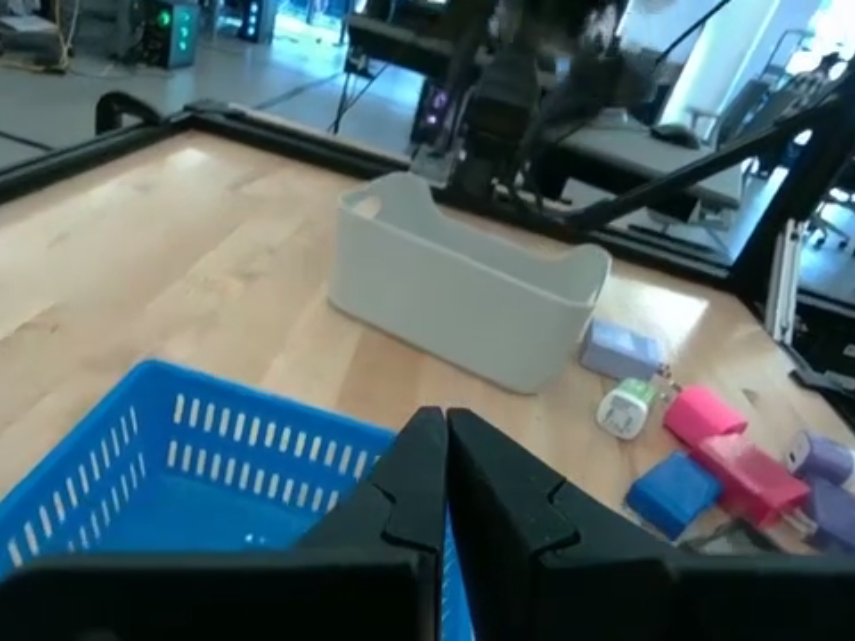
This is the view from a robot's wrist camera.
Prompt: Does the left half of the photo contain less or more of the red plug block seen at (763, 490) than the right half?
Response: less

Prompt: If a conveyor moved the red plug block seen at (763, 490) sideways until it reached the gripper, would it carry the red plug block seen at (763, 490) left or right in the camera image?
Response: left

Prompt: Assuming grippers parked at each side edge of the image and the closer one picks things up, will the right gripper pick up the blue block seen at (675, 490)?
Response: yes

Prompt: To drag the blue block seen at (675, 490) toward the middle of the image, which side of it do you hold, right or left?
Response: left

